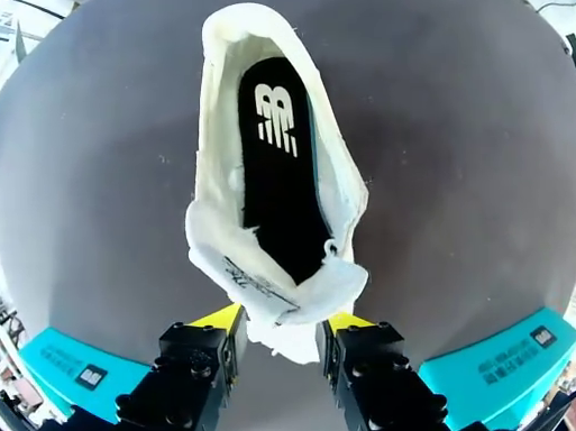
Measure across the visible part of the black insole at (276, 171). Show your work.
True size ≈ 5.6 cm
Edges: (243, 177), (315, 166)
Size in the image = √((315 − 243)² + (177 − 166)²) = 73 px
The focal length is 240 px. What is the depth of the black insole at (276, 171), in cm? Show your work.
Depth = focal length × true size / size in the image = 240 × 5.6 / 73 = 18.4 cm
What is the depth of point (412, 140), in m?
0.200
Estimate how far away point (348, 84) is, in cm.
19.5
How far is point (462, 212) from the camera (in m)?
0.210
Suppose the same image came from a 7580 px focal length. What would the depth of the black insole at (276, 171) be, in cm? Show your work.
Depth = focal length × true size / size in the image = 7580 × 5.6 / 73 = 581.5 cm
